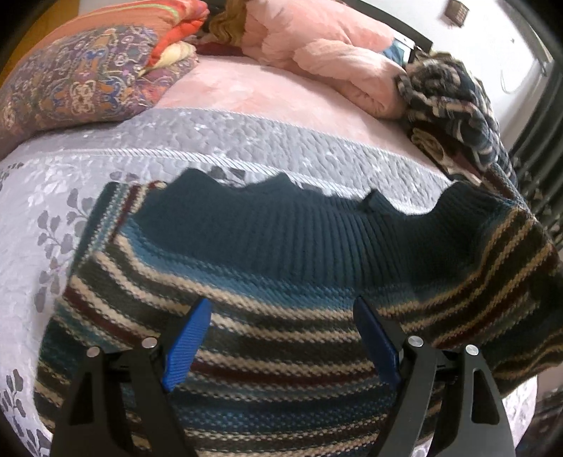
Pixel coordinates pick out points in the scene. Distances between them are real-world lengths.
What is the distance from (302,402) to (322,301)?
0.252ft

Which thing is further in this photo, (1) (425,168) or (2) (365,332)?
(1) (425,168)

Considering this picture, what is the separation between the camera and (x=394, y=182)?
0.340 meters

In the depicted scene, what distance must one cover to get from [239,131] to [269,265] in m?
0.238

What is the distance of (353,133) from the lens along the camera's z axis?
16.44 inches

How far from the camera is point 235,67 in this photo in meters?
0.564

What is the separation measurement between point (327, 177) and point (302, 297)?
0.193 meters

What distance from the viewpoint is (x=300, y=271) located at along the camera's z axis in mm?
165

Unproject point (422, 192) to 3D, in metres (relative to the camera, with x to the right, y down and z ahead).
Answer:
(0.265, -0.071, 0.346)

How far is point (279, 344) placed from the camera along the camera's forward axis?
0.129 metres

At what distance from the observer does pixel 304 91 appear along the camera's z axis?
520mm

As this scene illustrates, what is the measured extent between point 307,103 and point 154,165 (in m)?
0.393

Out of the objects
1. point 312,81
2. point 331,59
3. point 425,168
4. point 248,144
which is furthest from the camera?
point 312,81

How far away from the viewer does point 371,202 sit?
0.257 m

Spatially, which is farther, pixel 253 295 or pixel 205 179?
pixel 205 179

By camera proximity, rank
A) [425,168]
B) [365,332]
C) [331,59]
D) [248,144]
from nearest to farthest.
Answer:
1. [365,332]
2. [248,144]
3. [425,168]
4. [331,59]

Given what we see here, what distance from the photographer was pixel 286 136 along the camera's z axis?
0.332 meters

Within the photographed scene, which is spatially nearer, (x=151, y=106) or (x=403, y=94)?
(x=151, y=106)

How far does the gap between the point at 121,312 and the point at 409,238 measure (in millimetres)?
265

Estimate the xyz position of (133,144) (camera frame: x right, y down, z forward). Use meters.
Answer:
(-0.211, -0.124, 0.242)

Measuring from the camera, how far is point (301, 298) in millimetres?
153

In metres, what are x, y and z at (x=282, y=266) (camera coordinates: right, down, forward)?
(0.001, 0.028, 0.163)

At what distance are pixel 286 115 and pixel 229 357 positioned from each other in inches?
16.16
